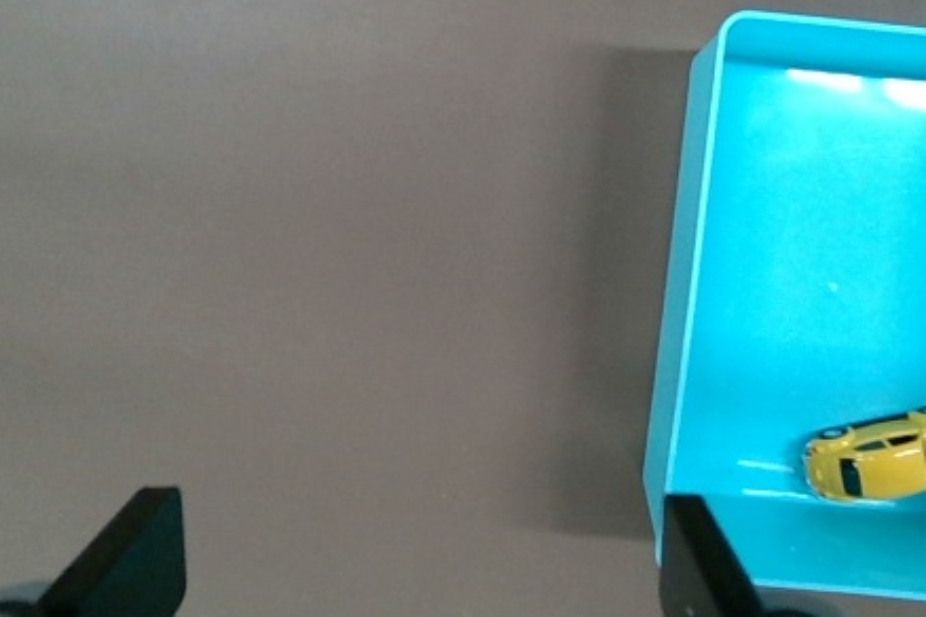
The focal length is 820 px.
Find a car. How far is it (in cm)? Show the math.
Pixel: (884, 457)
Edges: (878, 421), (896, 499)
Apparent span = sqrt((896 - 878)^2 + (499 - 421)^2) = 80 px
Real span ≈ 4.9 cm
Distance = focal length * real span / apparent span = 820 * 4.9 / 80 = 50.2 cm
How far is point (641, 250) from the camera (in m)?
0.549
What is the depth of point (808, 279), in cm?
54.8
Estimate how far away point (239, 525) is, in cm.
57.1
